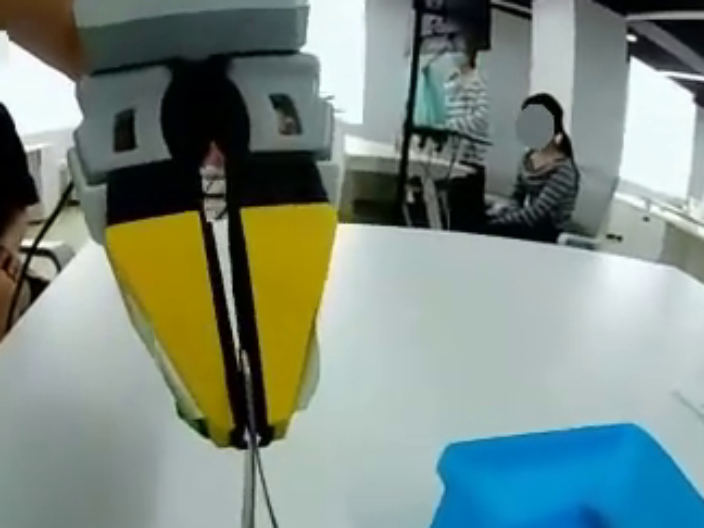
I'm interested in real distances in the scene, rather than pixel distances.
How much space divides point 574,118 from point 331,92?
7.231 feet

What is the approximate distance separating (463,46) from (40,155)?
11.090ft

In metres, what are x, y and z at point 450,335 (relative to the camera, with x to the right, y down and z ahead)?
(0.082, 0.056, 0.370)

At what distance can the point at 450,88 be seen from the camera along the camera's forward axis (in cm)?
177.1

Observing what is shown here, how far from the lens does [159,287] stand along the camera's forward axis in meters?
0.079

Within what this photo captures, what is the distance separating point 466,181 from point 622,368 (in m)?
2.107

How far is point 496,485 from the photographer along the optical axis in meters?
0.164

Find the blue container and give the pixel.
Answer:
[498,524]

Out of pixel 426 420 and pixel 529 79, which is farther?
pixel 529 79

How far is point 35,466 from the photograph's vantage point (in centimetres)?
16.8

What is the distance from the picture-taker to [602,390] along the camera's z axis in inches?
12.59

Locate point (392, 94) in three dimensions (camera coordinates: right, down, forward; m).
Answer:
(0.436, -1.644, 4.234)

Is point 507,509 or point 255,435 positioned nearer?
point 255,435

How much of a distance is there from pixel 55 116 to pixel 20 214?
151.87 inches

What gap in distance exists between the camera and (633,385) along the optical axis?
0.334 metres

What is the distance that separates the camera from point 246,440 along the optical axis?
7.2 centimetres

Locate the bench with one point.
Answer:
(476, 329)

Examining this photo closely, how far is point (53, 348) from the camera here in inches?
10.77

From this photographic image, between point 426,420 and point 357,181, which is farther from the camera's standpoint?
point 357,181
